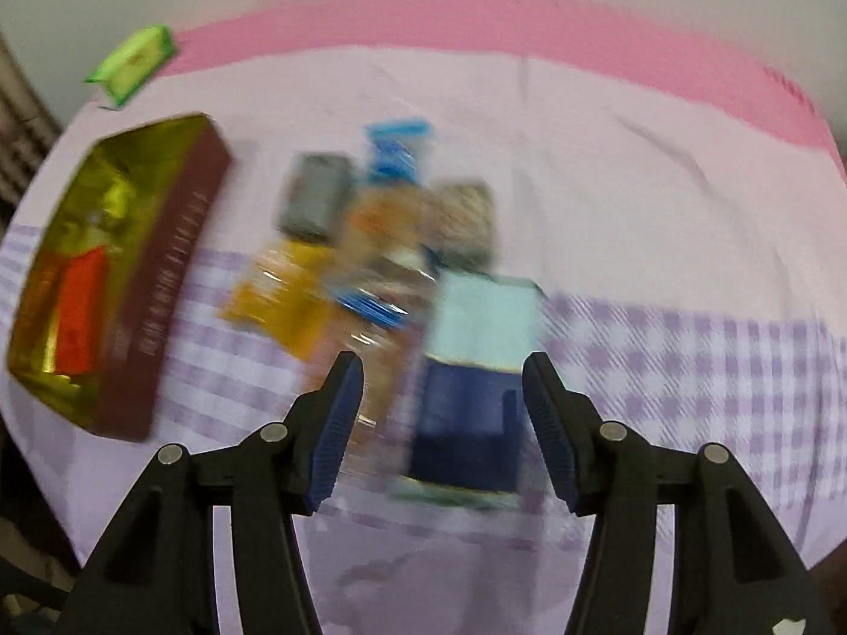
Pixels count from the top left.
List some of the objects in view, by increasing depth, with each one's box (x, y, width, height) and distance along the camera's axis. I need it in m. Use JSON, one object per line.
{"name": "blue packet", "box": [393, 272, 149, 237], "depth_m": 0.148}
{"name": "clear plastic snack bag", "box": [325, 120, 109, 192], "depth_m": 0.161}
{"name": "yellow snack packet", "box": [221, 240, 112, 120], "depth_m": 0.166}
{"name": "clear plastic snack bag", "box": [303, 294, 114, 183], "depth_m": 0.168}
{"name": "gray packet", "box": [278, 154, 75, 90], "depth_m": 0.198}
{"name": "blue packet", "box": [366, 119, 65, 65], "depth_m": 0.218}

